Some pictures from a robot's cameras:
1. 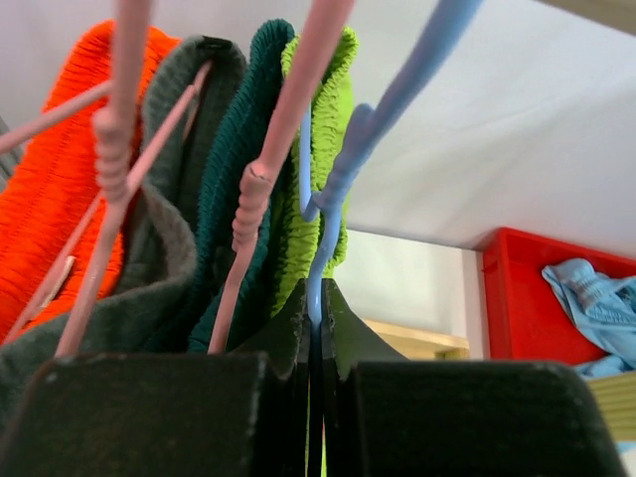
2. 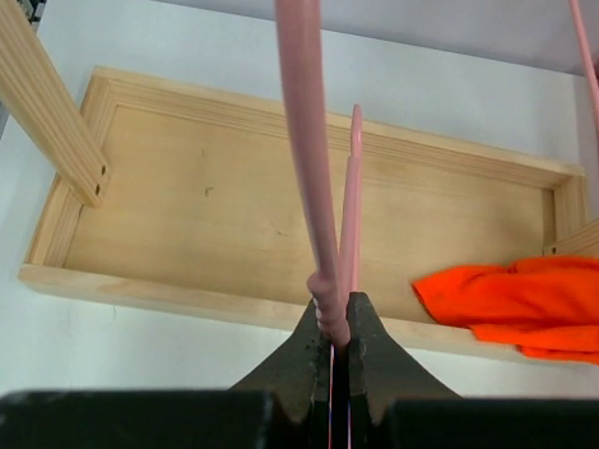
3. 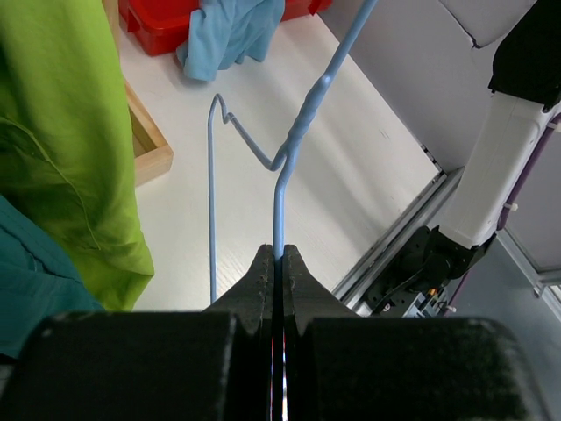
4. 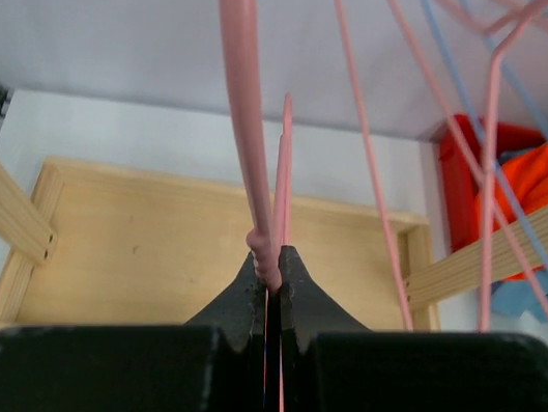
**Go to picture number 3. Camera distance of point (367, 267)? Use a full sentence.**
From the lens, point (367, 267) is about 21.8 inches away.

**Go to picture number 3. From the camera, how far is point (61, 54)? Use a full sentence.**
The distance from the camera to point (61, 54) is 4.1 inches.

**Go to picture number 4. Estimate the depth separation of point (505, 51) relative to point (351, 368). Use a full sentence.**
Relative to point (351, 368), point (505, 51) is further back by 22.1 inches.

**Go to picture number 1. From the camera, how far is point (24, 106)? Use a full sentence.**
Measured from the camera, point (24, 106) is 19.4 inches away.

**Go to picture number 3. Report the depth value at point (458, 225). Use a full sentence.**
Point (458, 225) has a depth from the camera of 18.4 inches.

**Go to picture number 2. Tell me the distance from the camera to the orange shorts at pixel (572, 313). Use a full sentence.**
The range from the camera to the orange shorts at pixel (572, 313) is 19.2 inches.

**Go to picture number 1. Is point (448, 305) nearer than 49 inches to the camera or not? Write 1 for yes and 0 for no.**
1

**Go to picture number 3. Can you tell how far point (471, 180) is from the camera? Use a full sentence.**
The estimated depth of point (471, 180) from the camera is 17.1 inches.

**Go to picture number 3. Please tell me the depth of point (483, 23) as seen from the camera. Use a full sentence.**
In camera coordinates, point (483, 23) has a depth of 22.6 inches.

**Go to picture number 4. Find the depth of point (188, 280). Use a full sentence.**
From where the picture was taken, point (188, 280) is about 22.3 inches away.

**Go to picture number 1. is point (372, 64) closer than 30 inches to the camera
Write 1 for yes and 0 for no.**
1

